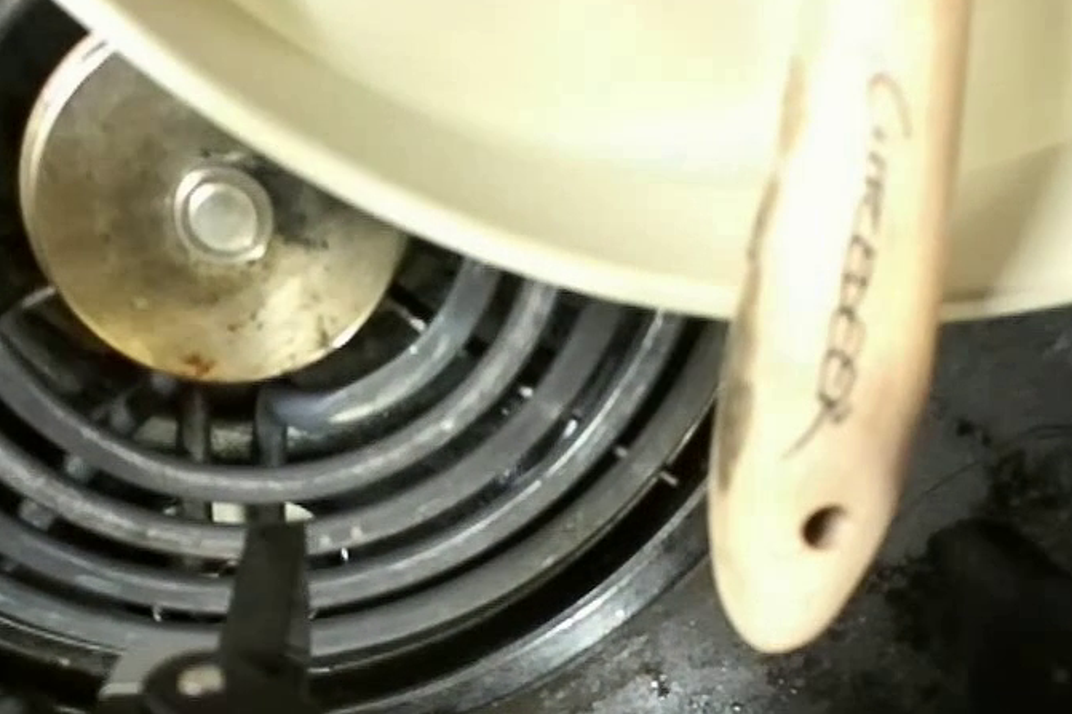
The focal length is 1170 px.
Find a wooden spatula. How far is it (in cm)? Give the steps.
Location: (834, 318)
Endpoints: (751, 241), (940, 277)
Apparent size = sqrt((940 - 751)**2 + (277 - 241)**2) = 192 px
Physical size ~ 2.1 cm
Distance from the camera = focal length * physical size / apparent size = 1170 * 2.1 / 192 = 12.8 cm
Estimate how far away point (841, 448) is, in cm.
13.9
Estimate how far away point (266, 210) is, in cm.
18.4
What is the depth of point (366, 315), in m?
0.198
